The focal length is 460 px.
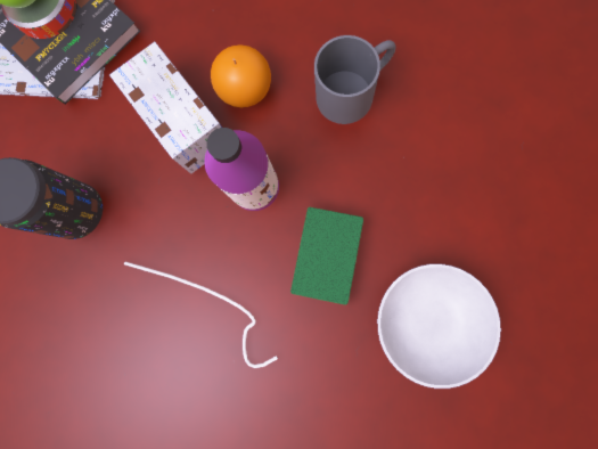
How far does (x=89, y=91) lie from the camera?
2.022 ft

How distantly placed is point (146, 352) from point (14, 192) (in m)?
0.24

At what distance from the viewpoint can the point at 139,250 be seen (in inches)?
23.34

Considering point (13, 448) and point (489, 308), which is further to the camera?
point (13, 448)

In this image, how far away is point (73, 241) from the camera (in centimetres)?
60.0

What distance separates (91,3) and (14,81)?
5.93 inches

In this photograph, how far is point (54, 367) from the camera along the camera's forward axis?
22.81 inches

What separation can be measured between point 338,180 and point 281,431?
1.032 ft

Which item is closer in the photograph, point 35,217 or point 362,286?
point 35,217

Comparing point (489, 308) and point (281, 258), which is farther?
point (281, 258)

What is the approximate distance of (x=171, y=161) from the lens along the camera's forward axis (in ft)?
1.99

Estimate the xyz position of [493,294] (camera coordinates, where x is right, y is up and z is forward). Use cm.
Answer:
(23.8, -8.6, 55.7)

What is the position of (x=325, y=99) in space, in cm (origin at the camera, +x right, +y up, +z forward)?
(3.2, 15.0, 54.4)

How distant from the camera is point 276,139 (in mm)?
601

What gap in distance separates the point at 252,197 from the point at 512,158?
0.34 m

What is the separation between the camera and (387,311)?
0.54 m

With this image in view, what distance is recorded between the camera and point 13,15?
57.6 centimetres
